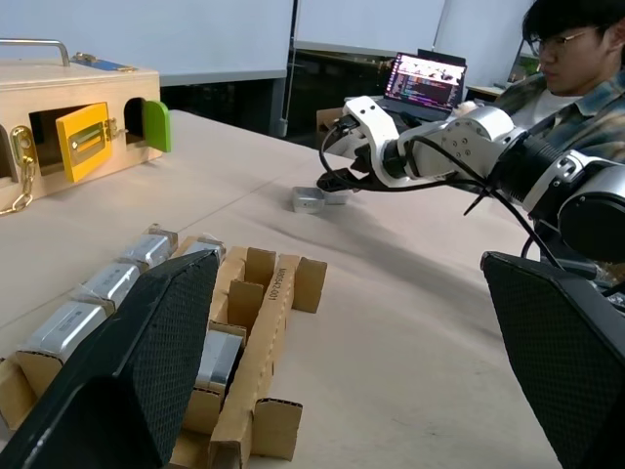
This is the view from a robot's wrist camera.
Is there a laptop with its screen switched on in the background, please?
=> Yes, a laptop with a lit screen is in the background.
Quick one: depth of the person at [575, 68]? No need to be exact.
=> 85 centimetres.
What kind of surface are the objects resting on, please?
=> They are resting on a large, pale tabletop.
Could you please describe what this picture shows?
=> A white and black robot arm reaches toward small silvery objects on a table, with a cardboard holder of similar silvery objects and a wooden box with small colourful doors nearby, while a person sits in the background.
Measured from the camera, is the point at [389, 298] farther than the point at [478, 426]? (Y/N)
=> Y.
